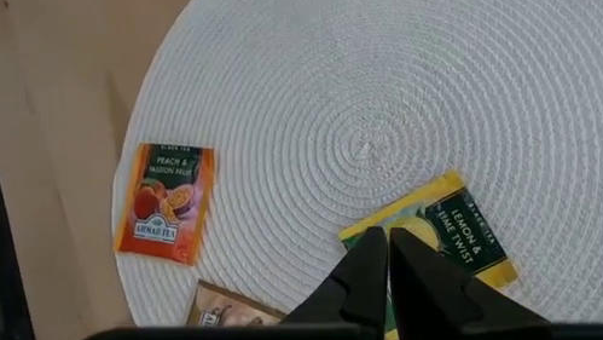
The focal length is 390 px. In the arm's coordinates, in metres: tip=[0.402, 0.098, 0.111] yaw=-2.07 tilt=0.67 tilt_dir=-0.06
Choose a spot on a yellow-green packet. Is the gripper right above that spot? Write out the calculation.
Yellow-green packet: pixel (438, 212)
Where the gripper would land: (440, 256)
Offset right in the picture ≈ 0.000 m
Offset up in the picture ≈ 0.023 m
Picture right, in the arm's axes = (cos(yaw), sin(yaw)) = (cos(-2.07), sin(-2.07)) = (-0.479, -0.878)
Picture up, in the arm's axes = (-sin(yaw), cos(yaw)) = (0.878, -0.479)
Move = offset right × picture right + offset up × picture up = 0.000 × (-0.479, -0.878) + 0.023 × (0.878, -0.479) = (0.020, -0.011) m
New position = tip + move = (0.402, 0.098) + (0.020, -0.011) = (0.422, 0.087) m
Distance to move = √(0.020² + (-0.011)²) = 0.023 m
Lined up (within 0.02 m)? 0.023 ≥ 0.02, so no
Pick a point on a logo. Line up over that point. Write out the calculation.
Logo: pixel (152, 229)
Where the gripper would land: (440, 256)
Offset right in the picture ≈ -0.183 m
Offset up in the picture ≈ 0.018 m
Picture right, in the arm's axes = (cos(yaw), sin(yaw)) = (cos(-2.07), sin(-2.07)) = (-0.479, -0.878)
Picture up, in the arm's axes = (-sin(yaw), cos(yaw)) = (0.878, -0.479)
Move = offset right × picture right + offset up × picture up = -0.183 × (-0.479, -0.878) + 0.018 × (0.878, -0.479) = (0.103, 0.152) m
New position = tip + move = (0.402, 0.098) + (0.103, 0.152) = (0.505, 0.250) m
Distance to move = √(0.103² + 0.152²) = 0.184 m
Lined up before moving (within 0.02 m)? 0.184 ≥ 0.02, so no
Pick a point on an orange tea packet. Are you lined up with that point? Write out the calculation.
Orange tea packet: pixel (172, 173)
Where the gripper would land: (440, 256)
Offset right in the picture ≈ -0.172 m
Offset up in the picture ≈ 0.054 m
Picture right, in the arm's axes = (cos(yaw), sin(yaw)) = (cos(-2.07), sin(-2.07)) = (-0.479, -0.878)
Picture up, in the arm's axes = (-sin(yaw), cos(yaw)) = (0.878, -0.479)
Move = offset right × picture right + offset up × picture up = -0.172 × (-0.479, -0.878) + 0.054 × (0.878, -0.479) = (0.130, 0.125) m
New position = tip + move = (0.402, 0.098) + (0.130, 0.125) = (0.532, 0.223) m
Distance to move = √(0.130² + 0.125²) = 0.180 m
Lined up (within 0.02 m)? 0.180 ≥ 0.02, so no
